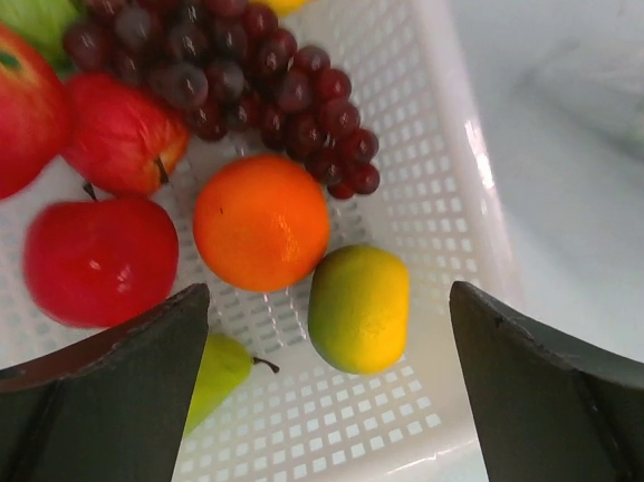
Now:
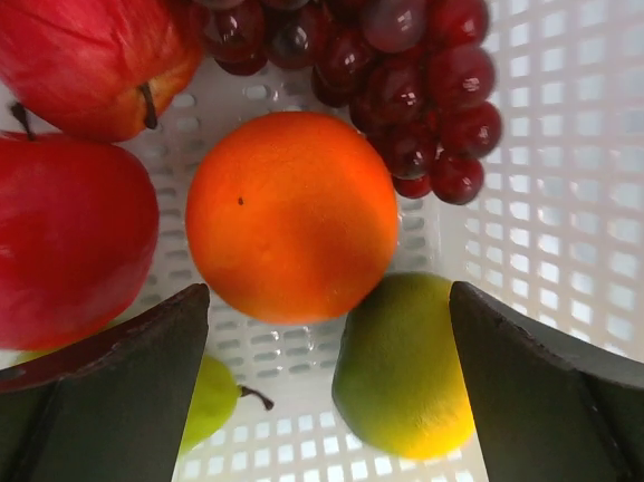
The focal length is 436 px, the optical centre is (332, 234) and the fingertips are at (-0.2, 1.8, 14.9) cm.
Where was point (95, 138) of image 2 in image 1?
[133, 196]
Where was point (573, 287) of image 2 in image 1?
[458, 230]
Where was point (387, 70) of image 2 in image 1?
[297, 122]
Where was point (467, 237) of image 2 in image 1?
[389, 219]
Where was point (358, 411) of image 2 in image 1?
[322, 338]
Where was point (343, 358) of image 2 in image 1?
[310, 308]
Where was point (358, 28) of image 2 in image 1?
[275, 102]
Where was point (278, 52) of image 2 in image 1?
[232, 125]
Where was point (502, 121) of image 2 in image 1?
[371, 136]
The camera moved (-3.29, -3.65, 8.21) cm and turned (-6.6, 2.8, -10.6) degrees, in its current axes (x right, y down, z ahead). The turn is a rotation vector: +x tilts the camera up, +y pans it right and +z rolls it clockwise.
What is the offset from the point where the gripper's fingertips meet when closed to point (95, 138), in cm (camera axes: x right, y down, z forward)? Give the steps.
In image 1: (133, 196)
Lens distortion: small
With the camera's turn undone = (133, 196) rotated by (6.6, -2.8, 10.6) degrees = (118, 103)
Shift in y = 103 - 138 = -35 px
Pixels from centre = 103 - 234 = -131 px
Depth = (focal length * move down - pixels from centre * move ahead) / shift = (436 * (-3.65) - (-131) * 8.21) / (-35) = (-1591.4 - (-1075.51)) / (-35) = -515.89 / (-35) = 14.7 cm
Right of the camera = (x - centre x) * depth / focal length = (95 - 332) * 14.7 / 436 = -8.0 cm
Down from the camera = (y - centre y) * depth / focal length = (138 - 234) * 14.7 / 436 = -3.2 cm
From the fingertips = (right, down, depth) - fingertips = (-8.0, -3.2, 14.7) - (-0.2, 1.8, 14.9) = (-7.8, -5.0, -0.2) cm
Is that point where the fingertips would close? no
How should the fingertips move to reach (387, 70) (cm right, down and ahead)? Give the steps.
In image 1: (297, 122)
Lens distortion: small
With the camera's turn undone = (297, 122) rotated by (6.6, -2.8, 10.6) degrees = (301, 59)
Shift in x = 301 - 387 = -86 px
Pixels from centre = 301 - 332 = -31 px
Depth = (focal length * move right - pixels from centre * move ahead) / shift = (436 * (-3.29) - (-31) * 8.21) / (-86) = (-1434.44 - (-254.51)) / (-86) = -1179.93 / (-86) = 13.7 cm
Right of the camera = (x - centre x) * depth / focal length = (387 - 332) * 13.7 / 436 = 1.7 cm
Down from the camera = (y - centre y) * depth / focal length = (70 - 234) * 13.7 / 436 = -5.2 cm
From the fingertips = (right, down, depth) - fingertips = (1.7, -5.2, 13.7) - (-0.2, 1.8, 14.9) = (1.9, -7.0, -1.2) cm
Is that point where the fingertips would close? no
